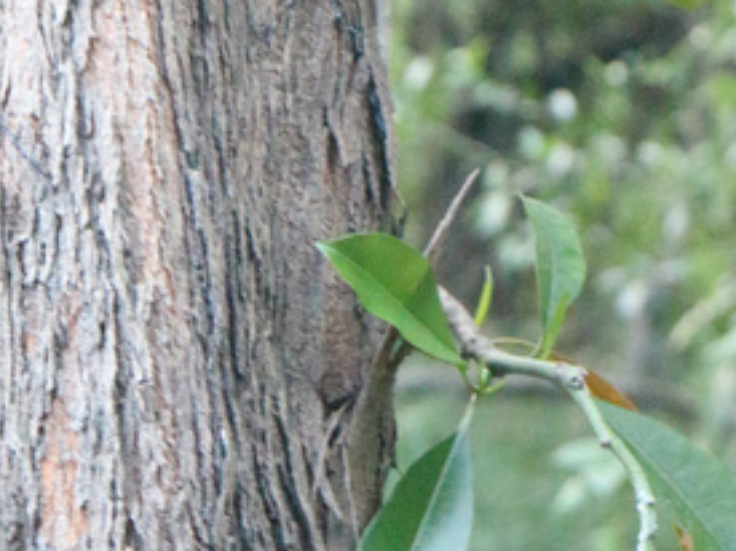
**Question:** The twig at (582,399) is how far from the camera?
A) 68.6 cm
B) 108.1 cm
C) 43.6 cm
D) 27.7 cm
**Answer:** B)

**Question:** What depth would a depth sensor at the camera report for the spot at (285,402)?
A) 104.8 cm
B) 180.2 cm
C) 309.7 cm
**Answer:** A)

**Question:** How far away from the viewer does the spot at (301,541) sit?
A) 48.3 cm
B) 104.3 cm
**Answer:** B)

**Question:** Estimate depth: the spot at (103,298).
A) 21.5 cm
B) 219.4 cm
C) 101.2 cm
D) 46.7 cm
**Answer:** C)

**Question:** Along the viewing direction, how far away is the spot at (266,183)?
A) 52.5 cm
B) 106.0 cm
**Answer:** B)

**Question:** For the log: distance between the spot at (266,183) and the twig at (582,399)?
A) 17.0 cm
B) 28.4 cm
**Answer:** A)

